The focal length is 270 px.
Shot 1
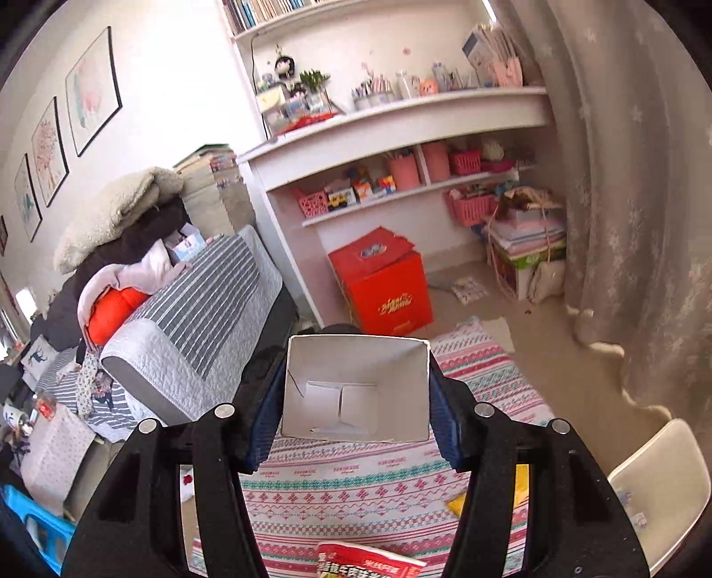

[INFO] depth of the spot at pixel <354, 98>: 83.1 centimetres
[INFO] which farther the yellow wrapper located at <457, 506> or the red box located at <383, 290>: The red box
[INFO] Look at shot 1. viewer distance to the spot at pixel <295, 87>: 82.4 centimetres
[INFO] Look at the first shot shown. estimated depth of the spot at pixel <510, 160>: 80.7 centimetres
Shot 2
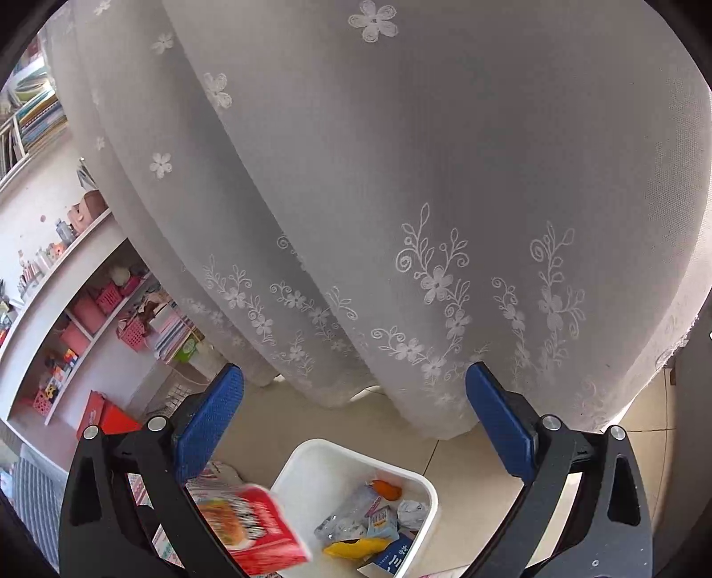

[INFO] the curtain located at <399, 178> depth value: 20.1 centimetres
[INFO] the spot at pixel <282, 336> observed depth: 48.6 centimetres
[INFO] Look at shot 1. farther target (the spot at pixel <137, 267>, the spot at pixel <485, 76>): The spot at pixel <485, 76>
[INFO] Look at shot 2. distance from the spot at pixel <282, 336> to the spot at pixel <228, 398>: 40.4 centimetres
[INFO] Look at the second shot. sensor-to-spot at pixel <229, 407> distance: 9.3 centimetres
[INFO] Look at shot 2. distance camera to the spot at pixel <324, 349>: 53.7 centimetres
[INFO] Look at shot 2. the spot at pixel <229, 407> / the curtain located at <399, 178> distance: 19.1 centimetres
